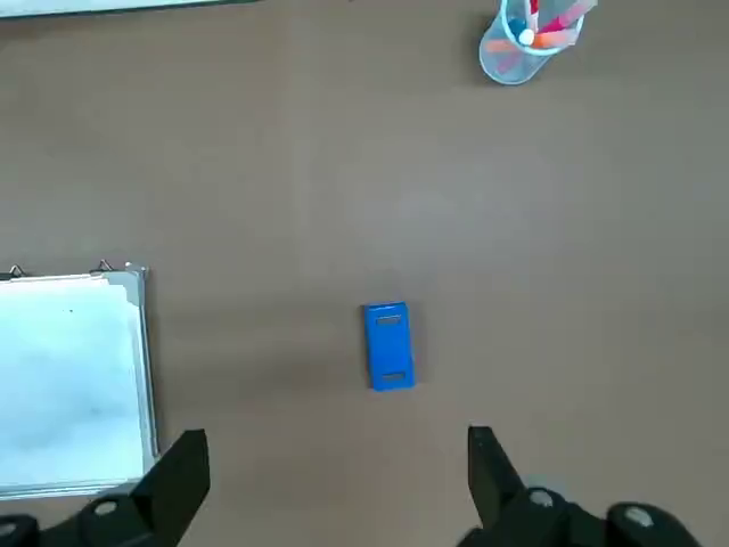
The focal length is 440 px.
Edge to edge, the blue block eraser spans 52 mm.
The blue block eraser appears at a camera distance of 546 mm.
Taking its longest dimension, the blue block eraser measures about 107 mm.
